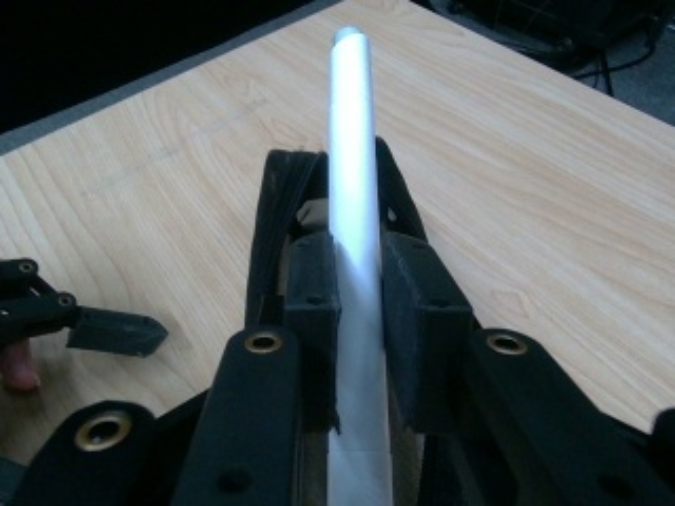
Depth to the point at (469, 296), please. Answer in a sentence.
The point at (469, 296) sits 24.3 centimetres from the camera.
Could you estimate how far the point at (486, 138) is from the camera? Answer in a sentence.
The camera's distance to the point at (486, 138) comes out to 31.5 centimetres.
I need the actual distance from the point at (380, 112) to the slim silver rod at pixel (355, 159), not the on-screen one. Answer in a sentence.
The straight-line distance between the point at (380, 112) and the slim silver rod at pixel (355, 159) is 22.2 centimetres.
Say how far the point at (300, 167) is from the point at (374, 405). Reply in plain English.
Straight-line distance, the point at (300, 167) to the point at (374, 405): 13.5 centimetres.
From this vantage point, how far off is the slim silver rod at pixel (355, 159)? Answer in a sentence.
From the lens, the slim silver rod at pixel (355, 159) is about 12.6 centimetres away.
